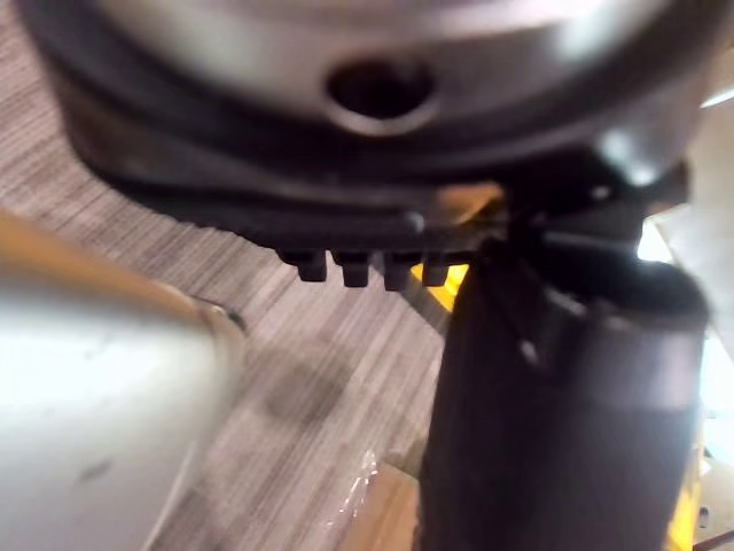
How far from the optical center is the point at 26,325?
0.382 ft

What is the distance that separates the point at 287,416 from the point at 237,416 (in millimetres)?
92

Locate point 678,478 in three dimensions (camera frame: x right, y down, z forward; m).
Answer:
(0.040, 0.024, 0.049)

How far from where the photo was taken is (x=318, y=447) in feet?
2.356

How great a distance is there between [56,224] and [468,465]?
2.364ft

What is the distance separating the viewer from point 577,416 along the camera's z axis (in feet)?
0.161

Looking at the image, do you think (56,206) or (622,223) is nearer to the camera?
(622,223)

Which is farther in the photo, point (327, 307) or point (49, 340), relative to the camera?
point (327, 307)

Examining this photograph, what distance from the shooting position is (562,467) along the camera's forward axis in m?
0.050

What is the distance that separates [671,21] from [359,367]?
766 millimetres

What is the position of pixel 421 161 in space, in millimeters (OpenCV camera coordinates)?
(5, -21, 51)

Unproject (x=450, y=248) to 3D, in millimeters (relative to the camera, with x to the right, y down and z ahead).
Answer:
(13, -11, 73)

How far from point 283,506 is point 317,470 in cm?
8.5

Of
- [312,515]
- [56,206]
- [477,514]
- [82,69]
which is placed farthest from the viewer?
[312,515]

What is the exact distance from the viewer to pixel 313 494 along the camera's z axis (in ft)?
2.324

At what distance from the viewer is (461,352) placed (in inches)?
2.47

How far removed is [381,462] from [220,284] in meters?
0.498

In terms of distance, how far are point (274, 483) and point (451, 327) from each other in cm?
72.7

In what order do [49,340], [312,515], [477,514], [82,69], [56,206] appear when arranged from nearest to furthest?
[82,69] < [477,514] < [49,340] < [56,206] < [312,515]

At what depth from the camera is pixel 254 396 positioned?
65.8 centimetres

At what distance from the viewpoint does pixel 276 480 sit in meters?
0.673

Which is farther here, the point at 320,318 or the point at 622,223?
the point at 320,318

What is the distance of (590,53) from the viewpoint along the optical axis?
0.142 feet
